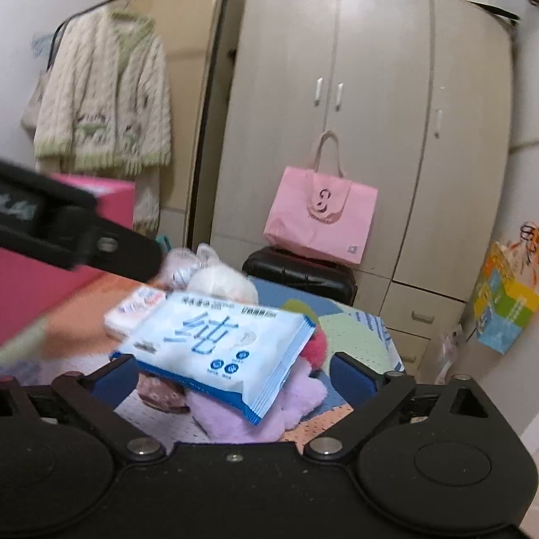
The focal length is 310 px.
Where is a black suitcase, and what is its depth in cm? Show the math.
Pixel: (326, 279)
Opposite edges: (249, 256), (357, 288)
Apparent size = sqrt((357 - 249)**2 + (288 - 256)**2) = 113 px
Actual size ~ 34.8 cm
Depth = focal length * actual size / apparent size = 310 * 34.8 / 113 = 95.5 cm
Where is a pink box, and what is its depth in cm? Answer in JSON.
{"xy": [9, 289], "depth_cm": 23.1}
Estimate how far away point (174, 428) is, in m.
0.20
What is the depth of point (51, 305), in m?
0.30
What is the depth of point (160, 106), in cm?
102.8
